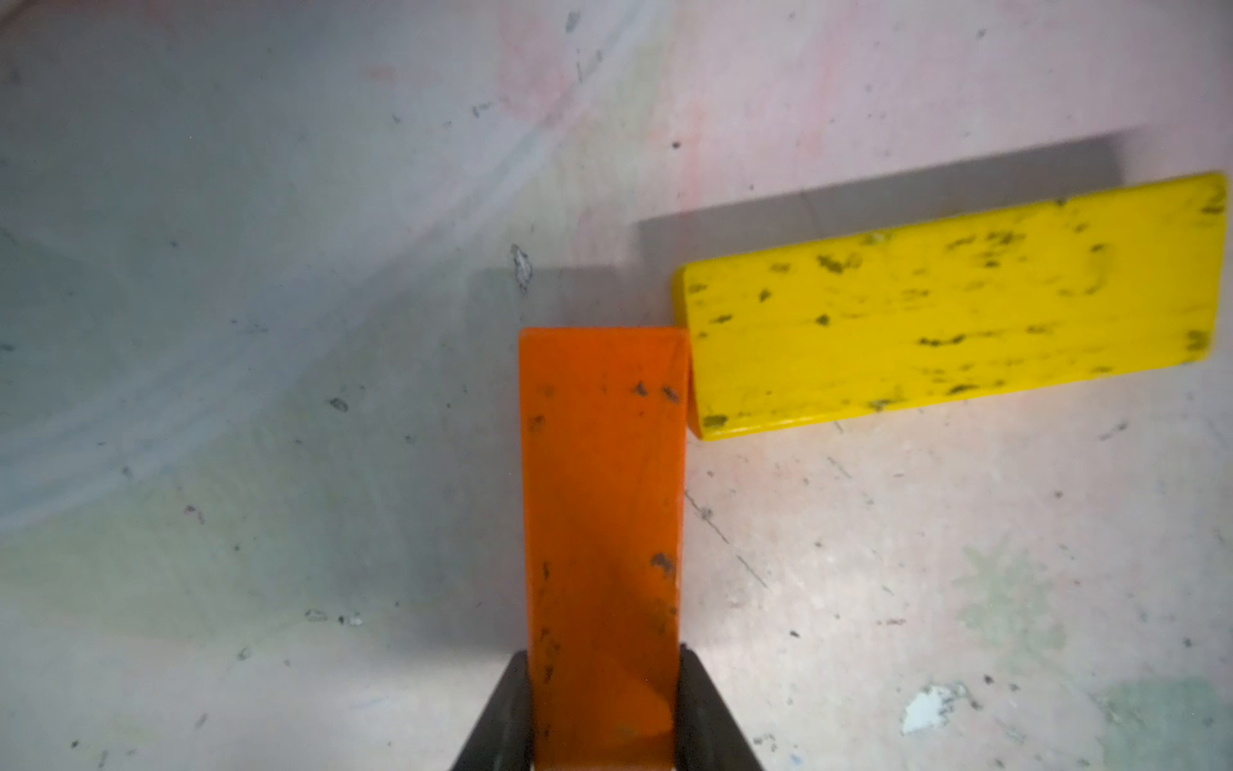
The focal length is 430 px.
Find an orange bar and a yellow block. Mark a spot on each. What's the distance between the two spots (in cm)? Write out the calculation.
Orange bar: pixel (593, 574), depth ~ 7.6 cm
Yellow block: pixel (1050, 293), depth ~ 7.3 cm
Difference across the image ~ 9.0 cm
Depth difference = 7.6 - 7.3 = 0.3 cm
Distance = sqrt(difference across the image**2 + depth difference**2) = sqrt(9.0**2 + 0.3**2) = 9.0 cm
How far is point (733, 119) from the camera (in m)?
0.08
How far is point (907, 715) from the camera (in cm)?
10.3
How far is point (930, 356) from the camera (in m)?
0.07
